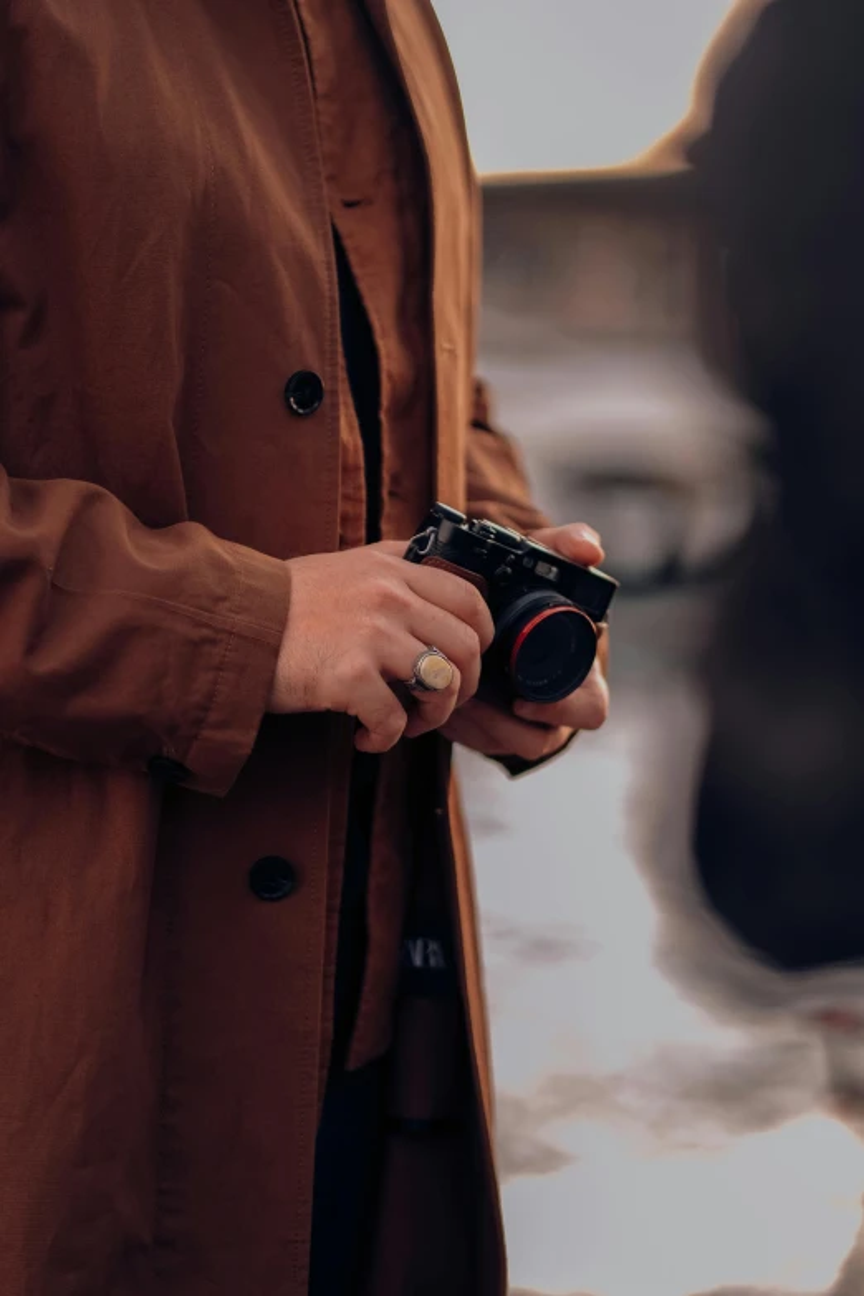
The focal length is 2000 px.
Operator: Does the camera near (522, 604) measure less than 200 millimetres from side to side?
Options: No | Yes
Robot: Yes
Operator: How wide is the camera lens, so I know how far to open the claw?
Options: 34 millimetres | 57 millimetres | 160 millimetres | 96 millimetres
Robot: 57 millimetres
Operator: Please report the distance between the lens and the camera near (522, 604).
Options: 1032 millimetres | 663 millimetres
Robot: 1032 millimetres
